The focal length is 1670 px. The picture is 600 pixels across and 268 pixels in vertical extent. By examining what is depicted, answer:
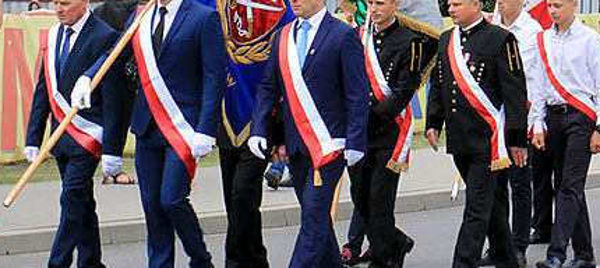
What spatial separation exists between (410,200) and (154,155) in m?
5.64

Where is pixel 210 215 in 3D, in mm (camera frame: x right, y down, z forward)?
(-700, 636, 13113)

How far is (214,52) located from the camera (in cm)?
924

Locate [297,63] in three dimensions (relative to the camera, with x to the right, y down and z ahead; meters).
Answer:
(-0.01, -0.38, 9.08)

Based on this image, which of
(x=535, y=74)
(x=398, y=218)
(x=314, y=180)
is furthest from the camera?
(x=398, y=218)

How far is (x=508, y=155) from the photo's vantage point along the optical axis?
9568 millimetres

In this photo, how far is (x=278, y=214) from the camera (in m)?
13.5

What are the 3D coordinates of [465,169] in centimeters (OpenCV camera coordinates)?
(97, 21, 974)

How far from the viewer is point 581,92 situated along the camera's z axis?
10.4m

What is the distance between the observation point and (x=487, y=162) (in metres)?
9.58

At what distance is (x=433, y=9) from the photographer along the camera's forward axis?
1032 centimetres

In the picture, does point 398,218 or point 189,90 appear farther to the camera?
point 398,218

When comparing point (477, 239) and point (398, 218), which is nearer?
point (477, 239)

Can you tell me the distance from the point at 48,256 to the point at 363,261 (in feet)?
7.57

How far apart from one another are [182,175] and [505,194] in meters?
2.16

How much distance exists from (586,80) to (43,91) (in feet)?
11.0

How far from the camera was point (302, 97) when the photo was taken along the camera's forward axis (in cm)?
902

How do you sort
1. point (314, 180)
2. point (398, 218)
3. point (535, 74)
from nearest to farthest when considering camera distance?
1. point (314, 180)
2. point (535, 74)
3. point (398, 218)

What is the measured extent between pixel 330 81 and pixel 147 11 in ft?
3.76

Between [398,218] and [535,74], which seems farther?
[398,218]

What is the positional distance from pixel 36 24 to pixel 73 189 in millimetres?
7305

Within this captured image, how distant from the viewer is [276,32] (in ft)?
30.7

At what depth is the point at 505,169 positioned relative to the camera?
9790 millimetres
